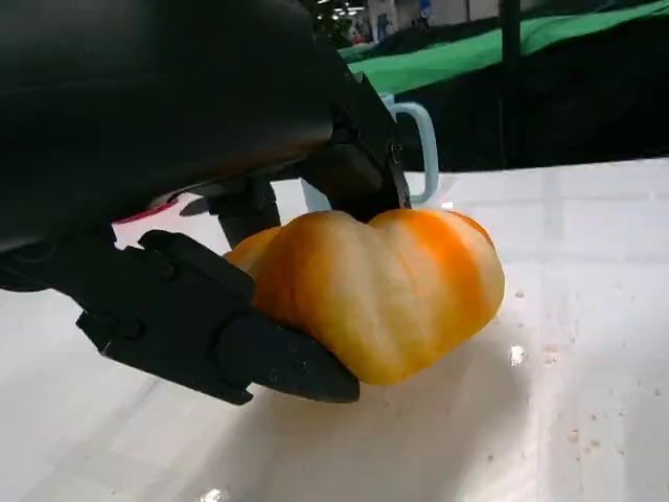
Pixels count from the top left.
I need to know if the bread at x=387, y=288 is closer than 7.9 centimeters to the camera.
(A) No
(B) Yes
A
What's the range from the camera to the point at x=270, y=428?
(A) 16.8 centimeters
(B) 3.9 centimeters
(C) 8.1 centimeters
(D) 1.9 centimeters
A
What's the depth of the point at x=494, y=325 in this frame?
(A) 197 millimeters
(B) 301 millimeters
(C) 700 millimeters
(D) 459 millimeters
A
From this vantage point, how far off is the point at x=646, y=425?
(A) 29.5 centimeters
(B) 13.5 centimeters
B
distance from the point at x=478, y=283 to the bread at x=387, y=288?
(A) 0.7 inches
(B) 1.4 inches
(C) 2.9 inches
B
